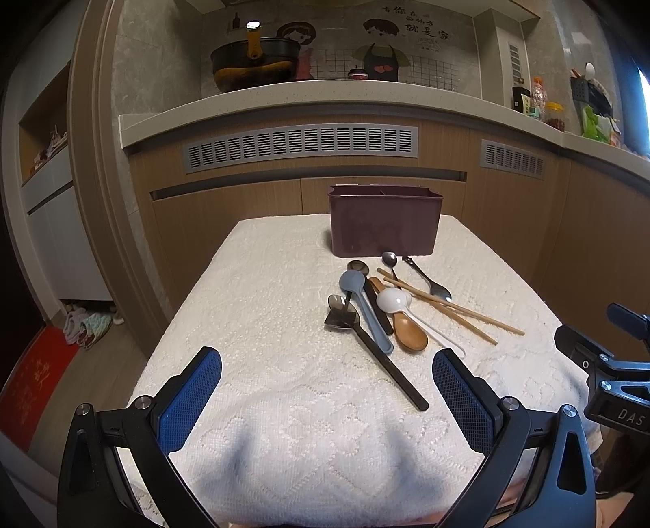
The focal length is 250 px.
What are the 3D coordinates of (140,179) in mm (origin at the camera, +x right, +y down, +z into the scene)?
(-537, -275, 537)

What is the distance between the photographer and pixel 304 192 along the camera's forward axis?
0.59 m

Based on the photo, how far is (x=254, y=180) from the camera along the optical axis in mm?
577

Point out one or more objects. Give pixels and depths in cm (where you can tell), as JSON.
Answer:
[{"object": "stone counter", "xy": [325, 91], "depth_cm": 44.2}, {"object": "white spoon", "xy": [396, 303], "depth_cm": 28.2}, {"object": "white lace-covered table", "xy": [264, 325]}, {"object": "grey-blue spoon", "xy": [360, 300], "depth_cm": 29.9}, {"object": "wooden spoon", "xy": [408, 331], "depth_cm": 25.0}, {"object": "dark pot", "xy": [254, 68], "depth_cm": 53.3}]

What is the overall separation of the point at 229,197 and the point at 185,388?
23.65 inches

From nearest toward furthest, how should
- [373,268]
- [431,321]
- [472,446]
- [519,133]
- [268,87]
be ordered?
[472,446] → [431,321] → [373,268] → [268,87] → [519,133]

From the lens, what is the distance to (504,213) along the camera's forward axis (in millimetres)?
606

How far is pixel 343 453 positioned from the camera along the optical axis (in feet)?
0.50

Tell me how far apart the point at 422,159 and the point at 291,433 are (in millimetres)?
619

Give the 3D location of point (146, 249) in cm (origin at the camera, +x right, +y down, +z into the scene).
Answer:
(-55.9, -7.7, 62.8)

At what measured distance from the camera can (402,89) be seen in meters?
0.43

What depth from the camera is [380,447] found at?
0.501 feet

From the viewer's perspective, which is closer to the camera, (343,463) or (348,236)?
(343,463)

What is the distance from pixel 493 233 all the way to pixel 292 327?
27.30 inches

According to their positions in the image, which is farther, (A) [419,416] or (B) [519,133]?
(B) [519,133]

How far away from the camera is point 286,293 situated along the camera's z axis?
329 millimetres

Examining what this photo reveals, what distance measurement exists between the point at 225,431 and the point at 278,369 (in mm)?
81

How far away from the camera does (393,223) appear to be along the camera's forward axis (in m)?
0.38
